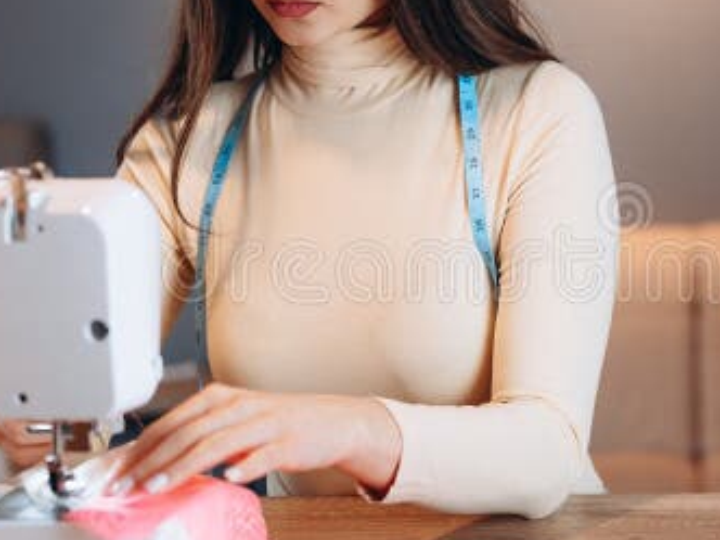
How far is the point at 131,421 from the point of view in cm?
211

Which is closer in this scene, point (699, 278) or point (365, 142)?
point (365, 142)

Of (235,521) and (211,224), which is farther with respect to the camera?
(211,224)

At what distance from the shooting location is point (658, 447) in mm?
3860

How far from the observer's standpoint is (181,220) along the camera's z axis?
6.28 ft

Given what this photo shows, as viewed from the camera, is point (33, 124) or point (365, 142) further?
point (33, 124)

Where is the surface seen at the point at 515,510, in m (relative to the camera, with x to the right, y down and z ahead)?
(0.14, 0.21, 1.58)

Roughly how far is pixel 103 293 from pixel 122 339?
4 centimetres

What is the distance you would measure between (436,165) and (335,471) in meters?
0.34

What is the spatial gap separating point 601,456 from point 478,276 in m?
2.10

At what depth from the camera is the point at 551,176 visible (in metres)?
1.77

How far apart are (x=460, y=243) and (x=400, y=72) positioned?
21cm

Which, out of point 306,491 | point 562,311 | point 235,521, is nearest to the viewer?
point 235,521

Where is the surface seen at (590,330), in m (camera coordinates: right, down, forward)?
(0.22, 0.06, 1.67)

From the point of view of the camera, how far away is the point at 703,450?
12.6 ft

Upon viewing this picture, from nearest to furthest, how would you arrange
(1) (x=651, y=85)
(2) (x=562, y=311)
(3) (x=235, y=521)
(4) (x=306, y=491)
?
1. (3) (x=235, y=521)
2. (2) (x=562, y=311)
3. (4) (x=306, y=491)
4. (1) (x=651, y=85)

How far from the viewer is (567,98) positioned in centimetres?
180

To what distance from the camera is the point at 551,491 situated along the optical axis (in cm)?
158

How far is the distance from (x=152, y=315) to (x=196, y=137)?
0.62m

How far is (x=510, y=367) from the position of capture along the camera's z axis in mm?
1651

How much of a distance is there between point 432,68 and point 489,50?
0.07m

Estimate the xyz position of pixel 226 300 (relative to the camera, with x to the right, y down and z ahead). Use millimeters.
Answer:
(-138, 31, 1870)

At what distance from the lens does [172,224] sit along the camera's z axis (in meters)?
1.92
